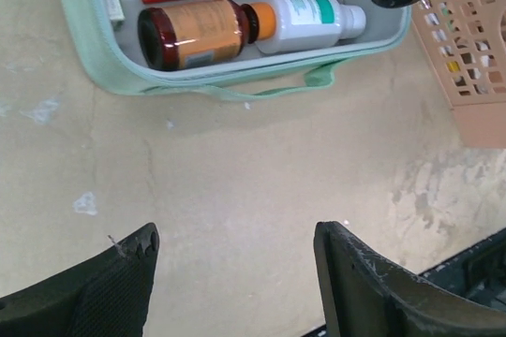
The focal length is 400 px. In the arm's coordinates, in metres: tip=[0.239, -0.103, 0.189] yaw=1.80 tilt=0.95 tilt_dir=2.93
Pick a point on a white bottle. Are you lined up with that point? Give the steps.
White bottle: pixel (316, 21)
Spot straight below the gripper: (131, 194)
Error right in the picture ≈ 0.129 m
Error up in the picture ≈ 0.137 m
Picture right, in the arm's axes = (cos(yaw), sin(yaw)) = (cos(1.80), sin(1.80)) = (-0.227, 0.974)
Picture up, in the arm's axes = (-sin(yaw), cos(yaw)) = (-0.974, -0.227)
Move = error right × picture right + error up × picture up = 0.129 × (-0.227, 0.974) + 0.137 × (-0.974, -0.227) = (-0.163, 0.095) m
New position = tip + move = (0.239, -0.103) + (-0.163, 0.095) = (0.076, -0.008) m
Length of the move = √((-0.163)² + 0.095²) = 0.189 m
Lined up (within 0.02 m)? 0.189 ≥ 0.02, so no
